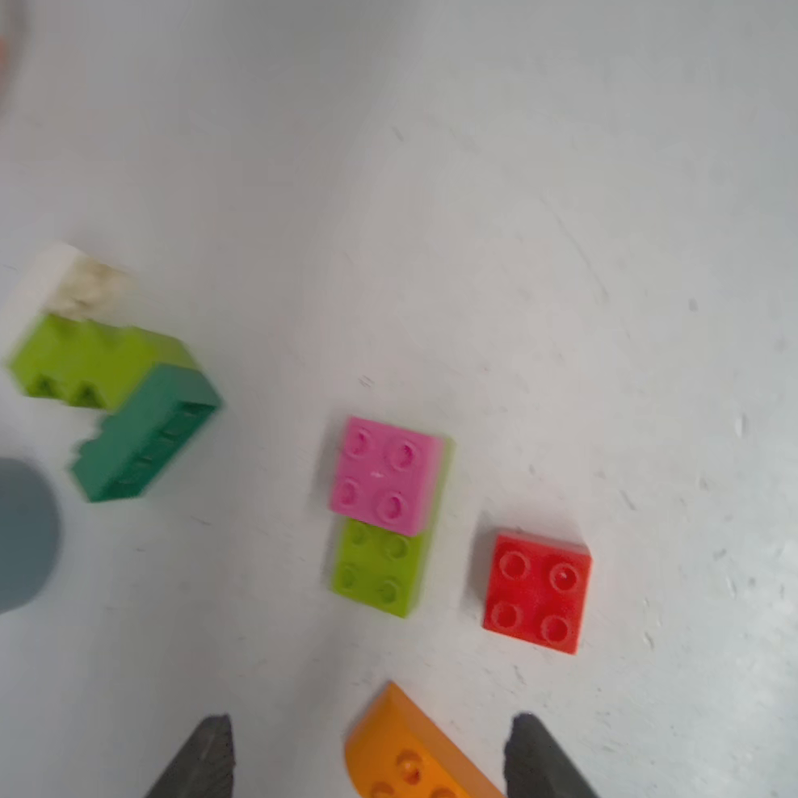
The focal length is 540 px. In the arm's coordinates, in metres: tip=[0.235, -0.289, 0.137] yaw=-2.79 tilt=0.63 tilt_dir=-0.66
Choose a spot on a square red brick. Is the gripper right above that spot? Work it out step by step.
Square red brick: at (535, 591)
Going straight down, the gripper lands at: (453, 584)
Gap right in the image: about 0.030 m
Gap up in the image: about 0.005 m
Image right, in the arm's axes = (cos(yaw), sin(yaw)) = (cos(-2.79), sin(-2.79)) = (-0.939, -0.344)
Image up, in the arm's axes = (-sin(yaw), cos(yaw)) = (0.344, -0.939)
Move = gap right * image right + gap up * image up = 0.030 * (-0.939, -0.344) + 0.005 * (0.344, -0.939) = (-0.026, -0.015) m
New position = tip + move = (0.235, -0.289) + (-0.026, -0.015) = (0.209, -0.304) m
Length of the move = sqrt((-0.026)^2 + (-0.015)^2) = 0.030 m
Lined up (within 0.02 m)? 0.030 >= 0.02, so no
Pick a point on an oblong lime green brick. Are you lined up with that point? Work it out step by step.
Oblong lime green brick: at (379, 577)
Going straight down, the gripper lands at: (453, 584)
Gap right in the image: about -0.023 m
Gap up in the image: about 0.004 m
Image right, in the arm's axes = (cos(yaw), sin(yaw)) = (cos(-2.79), sin(-2.79)) = (-0.939, -0.344)
Image up, in the arm's axes = (-sin(yaw), cos(yaw)) = (0.344, -0.939)
Move = gap right * image right + gap up * image up = -0.023 * (-0.939, -0.344) + 0.004 * (0.344, -0.939) = (0.023, 0.004) m
New position = tip + move = (0.235, -0.289) + (0.023, 0.004) = (0.258, -0.285) m
Length of the move = sqrt(0.023^2 + 0.004^2) = 0.023 m
Lined up (within 0.02 m)? 0.023 >= 0.02, so no
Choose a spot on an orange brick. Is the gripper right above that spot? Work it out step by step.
Orange brick: at (421, 793)
Going straight down, the gripper lands at: (453, 584)
Gap right in the image: about -0.008 m
Gap up in the image: about -0.061 m
Image right, in the arm's axes = (cos(yaw), sin(yaw)) = (cos(-2.79), sin(-2.79)) = (-0.939, -0.344)
Image up, in the arm's axes = (-sin(yaw), cos(yaw)) = (0.344, -0.939)
Move = gap right * image right + gap up * image up = -0.008 * (-0.939, -0.344) + (-0.061) * (0.344, -0.939) = (-0.013, 0.060) m
New position = tip + move = (0.235, -0.289) + (-0.013, 0.060) = (0.222, -0.229) m
Length of the move = sqrt((-0.013)^2 + 0.060^2) = 0.061 m
Lined up (within 0.02 m)? 0.061 >= 0.02, so no
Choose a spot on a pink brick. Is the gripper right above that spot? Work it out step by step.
Pink brick: at (386, 473)
Going straight down, the gripper lands at: (453, 584)
Gap right in the image: about -0.017 m
Gap up in the image: about 0.039 m
Image right, in the arm's axes = (cos(yaw), sin(yaw)) = (cos(-2.79), sin(-2.79)) = (-0.939, -0.344)
Image up, in the arm's axes = (-sin(yaw), cos(yaw)) = (0.344, -0.939)
Move = gap right * image right + gap up * image up = -0.017 * (-0.939, -0.344) + 0.039 * (0.344, -0.939) = (0.029, -0.031) m
New position = tip + move = (0.235, -0.289) + (0.029, -0.031) = (0.264, -0.320) m
Length of the move = sqrt(0.029^2 + (-0.031)^2) = 0.042 m
Lined up (within 0.02 m)? 0.042 >= 0.02, so no
